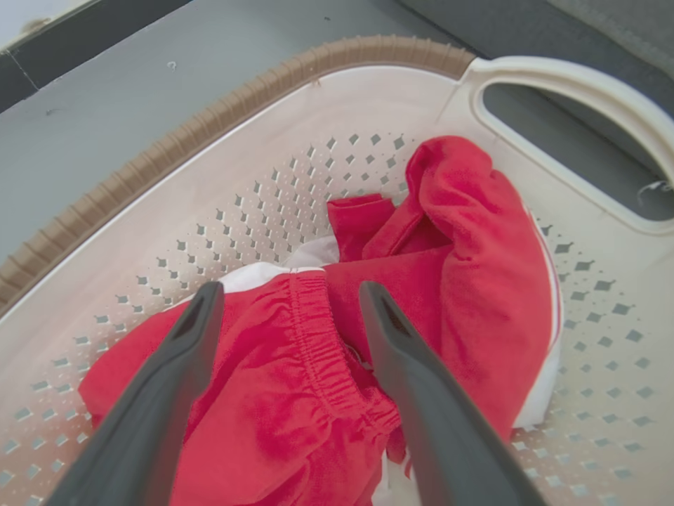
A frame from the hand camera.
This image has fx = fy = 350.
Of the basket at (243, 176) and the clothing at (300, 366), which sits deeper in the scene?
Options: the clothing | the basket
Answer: the basket
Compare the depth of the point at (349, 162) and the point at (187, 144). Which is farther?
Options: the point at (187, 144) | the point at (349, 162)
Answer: the point at (349, 162)
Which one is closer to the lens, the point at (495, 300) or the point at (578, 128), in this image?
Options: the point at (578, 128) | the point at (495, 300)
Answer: the point at (495, 300)
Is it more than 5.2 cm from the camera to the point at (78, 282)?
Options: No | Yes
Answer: Yes
